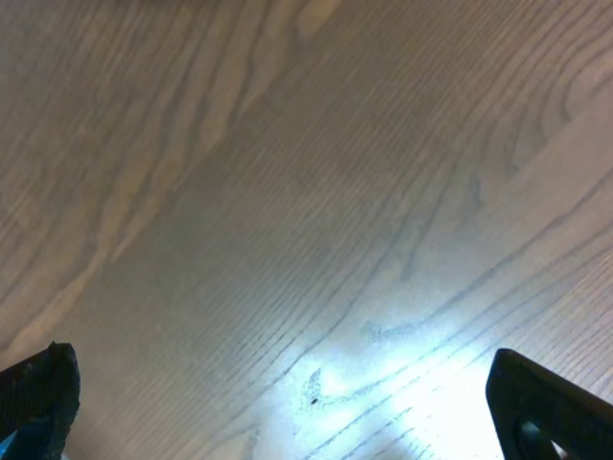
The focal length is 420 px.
Estimate how far from the lens the point at (416, 51) is. Answer in centimeters.
30
How far is it from the point at (153, 419) over to the point at (314, 180)? Answer in centimeters.
24
Next, the distance between the point at (229, 122) and the point at (438, 199). Answer in centimeters.
17
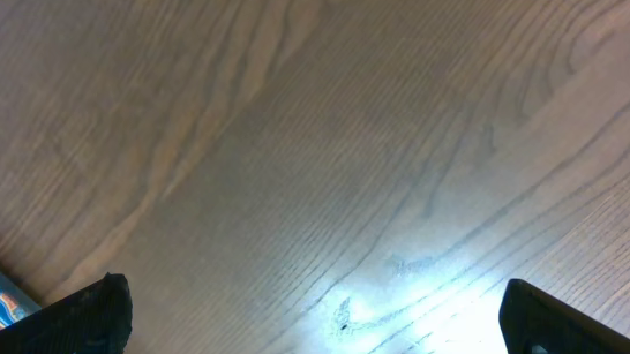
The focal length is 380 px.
Estimate how far from the lens the point at (200, 193) is. Answer in centimeters.
33
How far is it from the point at (200, 193) over to the point at (79, 235)? Answer in centimeters.
12
Next, the distance between the point at (598, 144) and the point at (189, 317). Answer in centimeters.
39
